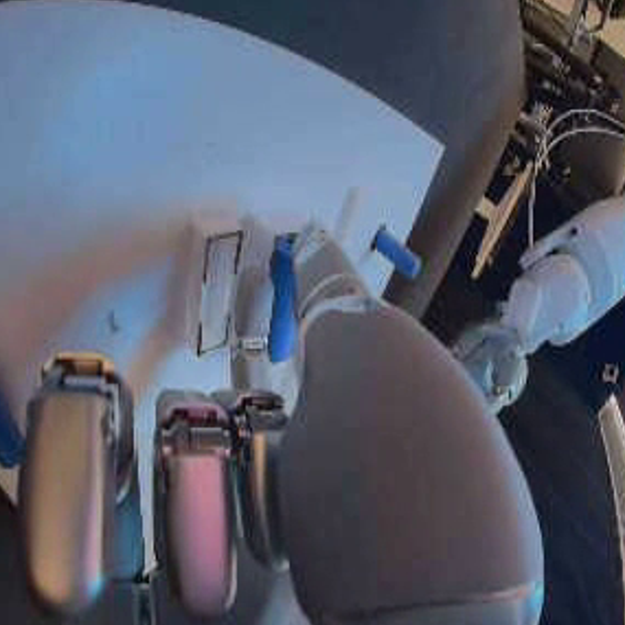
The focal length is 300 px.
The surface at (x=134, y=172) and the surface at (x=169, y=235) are 1 inch apart.
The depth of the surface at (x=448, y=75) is 9 inches.
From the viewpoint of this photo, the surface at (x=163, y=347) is 6 inches away.
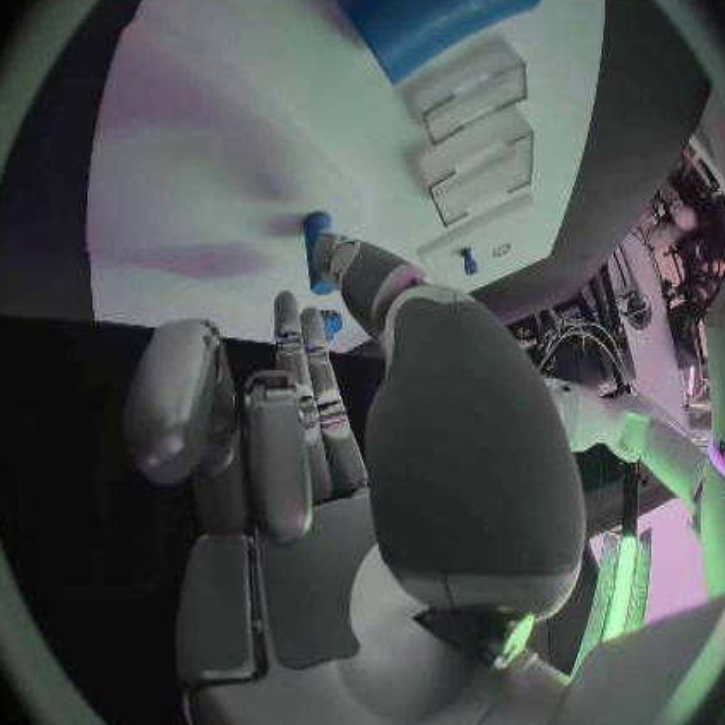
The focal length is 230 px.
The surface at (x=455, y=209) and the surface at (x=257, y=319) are 8 inches apart.
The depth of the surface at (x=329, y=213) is 6 inches.
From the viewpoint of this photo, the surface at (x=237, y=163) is 4 inches away.
